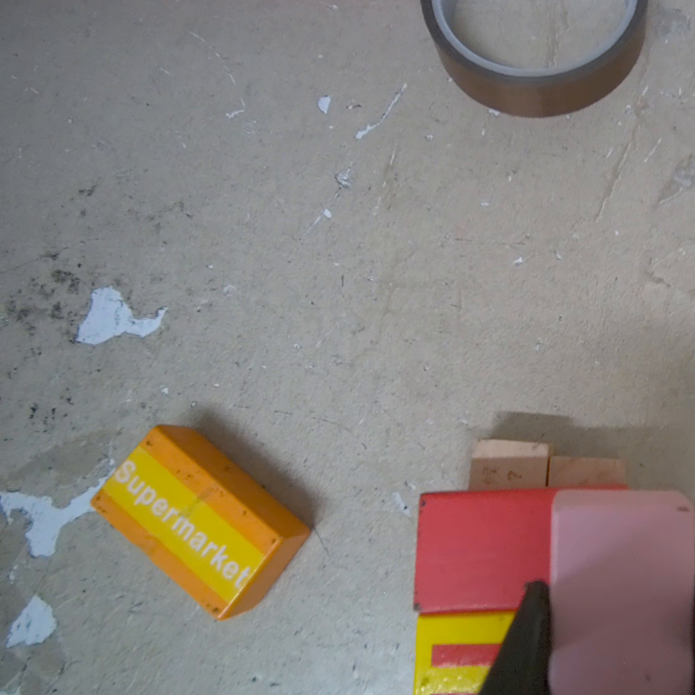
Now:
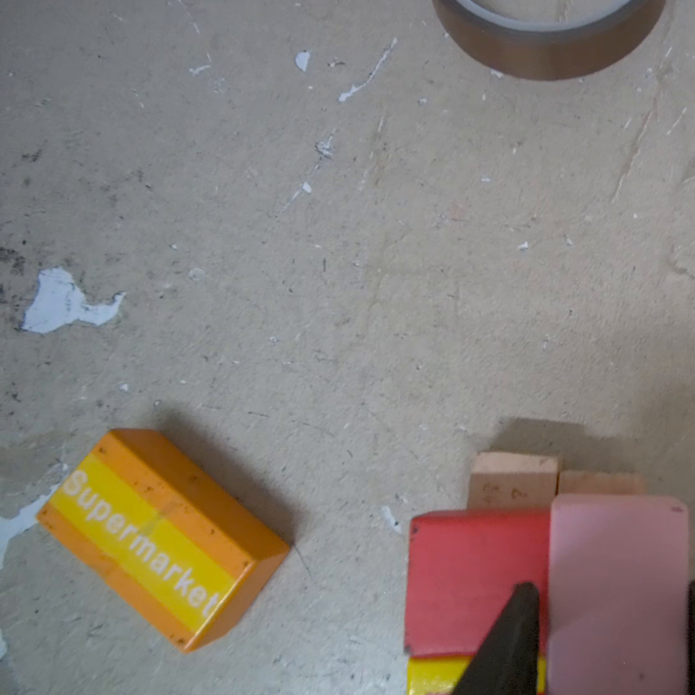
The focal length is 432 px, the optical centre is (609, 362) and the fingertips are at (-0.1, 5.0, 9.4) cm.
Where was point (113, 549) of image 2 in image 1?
[158, 530]
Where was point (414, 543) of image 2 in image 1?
[423, 515]
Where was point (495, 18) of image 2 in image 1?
[492, 66]
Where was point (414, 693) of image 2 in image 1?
[422, 646]
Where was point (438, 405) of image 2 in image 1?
[443, 402]
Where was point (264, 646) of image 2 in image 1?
[286, 619]
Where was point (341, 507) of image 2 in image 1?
[356, 494]
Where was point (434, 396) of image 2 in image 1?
[439, 394]
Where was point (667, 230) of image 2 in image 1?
[646, 244]
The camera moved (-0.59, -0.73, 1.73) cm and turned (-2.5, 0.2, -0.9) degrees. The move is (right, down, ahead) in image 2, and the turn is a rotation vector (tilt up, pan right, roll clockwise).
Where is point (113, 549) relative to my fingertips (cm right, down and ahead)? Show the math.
Match in image 1: (158, 530)
Lens distortion: small
Corrected for the turn = (158, 530) rotated by (2.5, -0.2, 0.9) degrees = (159, 502)
Parallax in y = 502 − 549 = -47 px
Pixels from centre = 502 − 362 = 140 px
Depth = (focal length × move down − pixels from centre × move ahead) / parallax = (432 × (-0.73) − 140 × 1.73) / (-47) = (-315.36 − 242.2) / (-47) = -557.56 / (-47) = 11.9 cm
Right of the camera ≈ -13.7 cm
Down from the camera ≈ 4.8 cm
From the fingertips = (right, down, depth) − fingertips = (-13.7, 4.8, 11.9) − (-0.1, 5.0, 9.4) = (-13.6, -0.2, 2.5) cm
Between the fingers? no
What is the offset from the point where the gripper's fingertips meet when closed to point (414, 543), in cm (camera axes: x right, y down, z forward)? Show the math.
Match in image 1: (423, 515)
Lens distortion: small
Corrected for the turn = (423, 515) rotated by (2.5, -0.2, 0.9) degrees = (422, 491)
Parallax in y = 491 − 543 = -52 px
Pixels from centre = 491 − 362 = 129 px
Depth = (focal length × move down − pixels from centre × move ahead) / parallax = (432 × (-0.73) − 129 × 1.73) / (-52) = (-315.36 − 223.17) / (-52) = -538.53 / (-52) = 10.4 cm
Right of the camera ≈ -4.7 cm
Down from the camera ≈ 4.0 cm
From the fingertips = (right, down, depth) − fingertips = (-4.7, 4.0, 10.4) − (-0.1, 5.0, 9.4) = (-4.6, -1.0, 1.0) cm
Between the fingers? maybe
